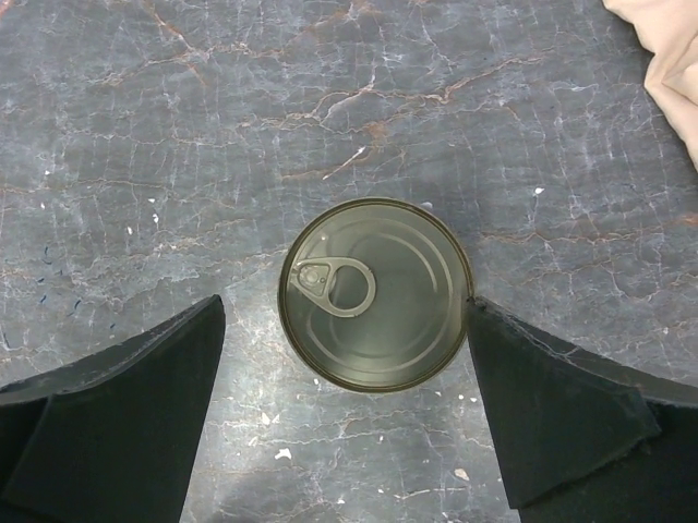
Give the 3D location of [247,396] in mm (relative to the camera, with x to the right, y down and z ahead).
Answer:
(-67, 87, 278)

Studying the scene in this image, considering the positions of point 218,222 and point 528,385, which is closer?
point 528,385

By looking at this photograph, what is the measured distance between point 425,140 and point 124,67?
218 mm

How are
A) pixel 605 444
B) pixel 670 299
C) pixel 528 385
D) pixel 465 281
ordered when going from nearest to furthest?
pixel 605 444
pixel 528 385
pixel 465 281
pixel 670 299

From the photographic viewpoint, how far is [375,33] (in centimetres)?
27.1

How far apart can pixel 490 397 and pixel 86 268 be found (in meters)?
0.287

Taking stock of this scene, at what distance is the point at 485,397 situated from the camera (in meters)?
0.129

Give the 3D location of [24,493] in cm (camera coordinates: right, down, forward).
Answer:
(-4.7, 3.4, 6.2)

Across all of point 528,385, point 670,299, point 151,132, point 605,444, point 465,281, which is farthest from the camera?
point 151,132

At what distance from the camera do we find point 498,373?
118mm

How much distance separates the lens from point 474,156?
26.0 centimetres

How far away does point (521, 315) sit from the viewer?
0.254m

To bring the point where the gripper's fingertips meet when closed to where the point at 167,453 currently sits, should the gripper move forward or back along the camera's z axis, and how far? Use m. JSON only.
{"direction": "back", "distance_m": 0.047}

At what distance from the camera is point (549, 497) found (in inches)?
3.55

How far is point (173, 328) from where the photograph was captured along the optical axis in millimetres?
111

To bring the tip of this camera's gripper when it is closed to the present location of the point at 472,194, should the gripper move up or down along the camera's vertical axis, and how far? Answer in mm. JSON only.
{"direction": "up", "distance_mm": 59}

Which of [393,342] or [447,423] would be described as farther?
[447,423]

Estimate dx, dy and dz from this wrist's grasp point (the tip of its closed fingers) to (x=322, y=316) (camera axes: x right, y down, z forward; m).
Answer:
(-0.008, 0.004, 0.016)

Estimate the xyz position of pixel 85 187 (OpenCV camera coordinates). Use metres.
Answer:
(-0.187, -0.053, 0.300)

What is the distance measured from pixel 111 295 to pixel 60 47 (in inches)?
7.31

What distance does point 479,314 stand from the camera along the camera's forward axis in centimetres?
13.5

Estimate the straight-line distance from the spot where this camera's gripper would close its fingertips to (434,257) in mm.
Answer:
40

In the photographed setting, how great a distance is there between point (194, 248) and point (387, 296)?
17.3 centimetres

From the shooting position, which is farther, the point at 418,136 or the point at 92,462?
the point at 418,136

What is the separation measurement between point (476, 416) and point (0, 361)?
13.18 inches

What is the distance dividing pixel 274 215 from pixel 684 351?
10.08 inches

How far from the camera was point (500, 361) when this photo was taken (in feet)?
0.385
